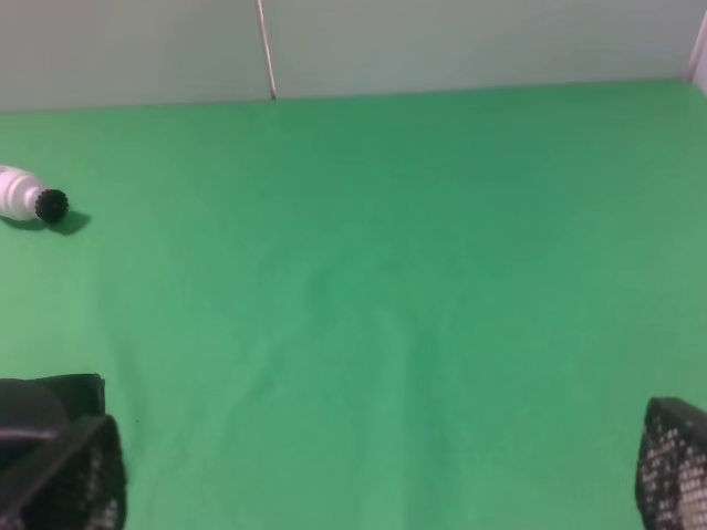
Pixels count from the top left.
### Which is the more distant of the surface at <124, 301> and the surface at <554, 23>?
surface at <554, 23>

